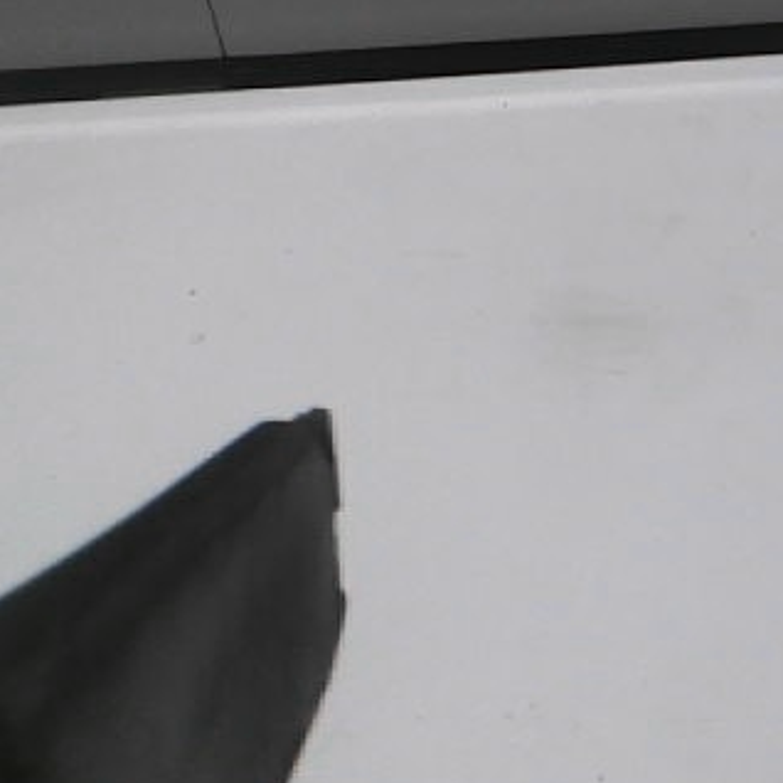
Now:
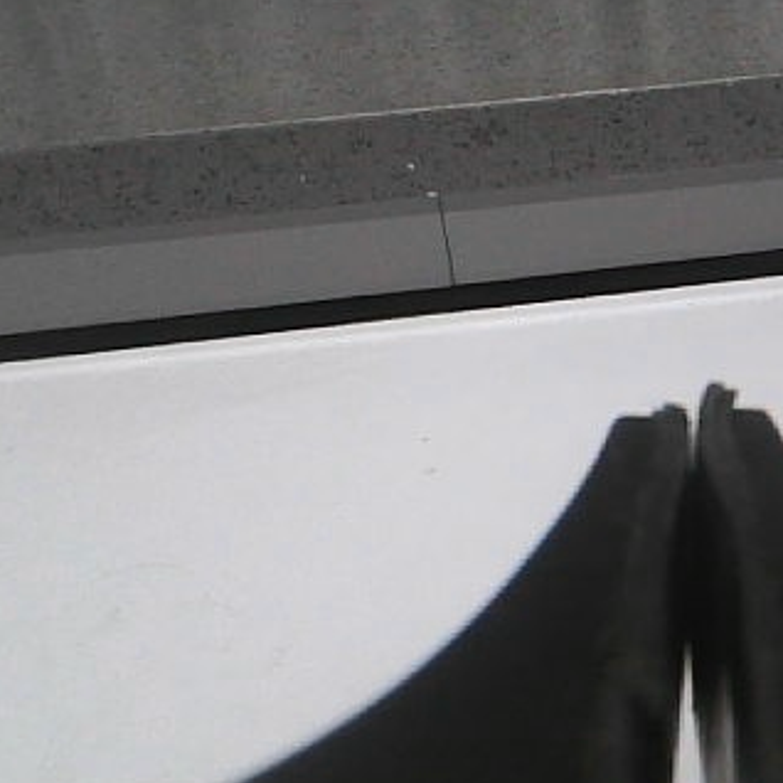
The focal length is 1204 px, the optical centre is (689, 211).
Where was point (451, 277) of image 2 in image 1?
[222, 48]
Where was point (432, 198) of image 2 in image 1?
out of view
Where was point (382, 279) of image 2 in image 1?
[137, 50]
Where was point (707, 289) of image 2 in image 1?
[525, 81]
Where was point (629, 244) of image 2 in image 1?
[435, 25]
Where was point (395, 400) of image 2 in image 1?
[157, 227]
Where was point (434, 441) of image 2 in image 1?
[203, 294]
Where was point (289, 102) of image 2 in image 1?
out of view
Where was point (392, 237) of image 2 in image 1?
[143, 10]
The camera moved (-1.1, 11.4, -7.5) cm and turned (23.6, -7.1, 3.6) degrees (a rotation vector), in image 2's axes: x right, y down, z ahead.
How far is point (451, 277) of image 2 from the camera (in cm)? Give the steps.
Match in image 1: (222, 48)
Lens distortion: small
Without the rotation = (222, 48) rotated by (-23.6, 7.1, -3.6) degrees = (382, 576)
Shift in y = 576 - 277 = 299 px
Pixels from centre = 576 - 211 = 365 px
Depth = (focal length * move down - pixels from centre * move ahead) / shift = (1204 * 11.4 - 365 * (-7.5)) / 299 = (13725.6 - (-2737.5)) / 299 = 16463.1 / 299 = 55.1 cm
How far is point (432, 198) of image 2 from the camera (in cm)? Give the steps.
Match in image 1: out of view, so can't triangulate
Depth by eye ~ 51.6 cm
